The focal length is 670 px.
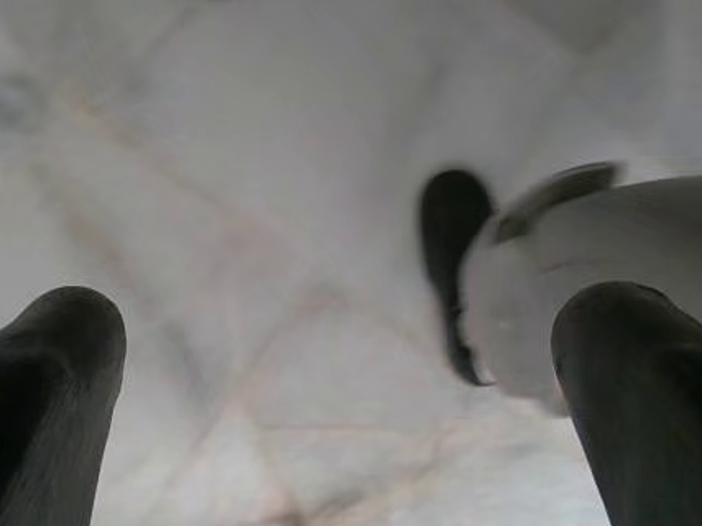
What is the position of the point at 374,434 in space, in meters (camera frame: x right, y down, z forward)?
(0.020, 0.158, 0.611)

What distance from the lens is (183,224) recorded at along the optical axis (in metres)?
0.594

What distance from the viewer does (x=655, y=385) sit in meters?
0.080

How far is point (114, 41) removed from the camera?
1.895 ft

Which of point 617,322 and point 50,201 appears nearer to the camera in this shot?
point 617,322

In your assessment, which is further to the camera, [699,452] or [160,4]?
[160,4]

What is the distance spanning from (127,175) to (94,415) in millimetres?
543

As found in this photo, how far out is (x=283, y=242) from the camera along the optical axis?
1.950ft

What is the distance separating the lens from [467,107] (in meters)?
0.581

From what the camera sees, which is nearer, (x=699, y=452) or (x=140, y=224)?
(x=699, y=452)

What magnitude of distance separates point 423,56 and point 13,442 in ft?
1.828

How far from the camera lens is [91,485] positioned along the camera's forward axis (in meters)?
0.083

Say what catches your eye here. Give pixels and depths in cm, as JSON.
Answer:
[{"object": "floor", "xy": [258, 222], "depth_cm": 59.3}]

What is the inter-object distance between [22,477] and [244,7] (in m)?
0.571

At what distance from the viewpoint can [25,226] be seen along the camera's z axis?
0.596m

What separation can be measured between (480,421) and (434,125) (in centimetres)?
26.5

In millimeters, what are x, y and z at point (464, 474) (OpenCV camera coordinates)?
(103, 193, 613)

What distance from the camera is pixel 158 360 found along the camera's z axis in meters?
0.609
